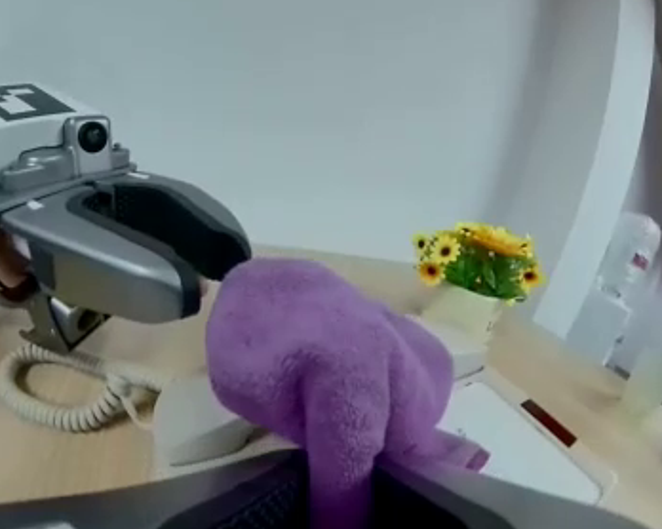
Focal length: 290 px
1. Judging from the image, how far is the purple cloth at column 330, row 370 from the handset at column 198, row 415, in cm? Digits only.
7.3
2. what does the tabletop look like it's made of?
light-colored wood
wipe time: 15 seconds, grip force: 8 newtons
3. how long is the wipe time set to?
the wipe time is 15 seconds.
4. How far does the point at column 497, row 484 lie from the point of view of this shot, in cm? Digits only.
6.0
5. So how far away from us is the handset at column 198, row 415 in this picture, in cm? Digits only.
11.4
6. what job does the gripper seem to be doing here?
it looks like it's wiping down a phone with a purple cloth.
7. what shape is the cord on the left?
it's coiled up like a spring.
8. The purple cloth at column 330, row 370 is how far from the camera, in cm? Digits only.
9.1
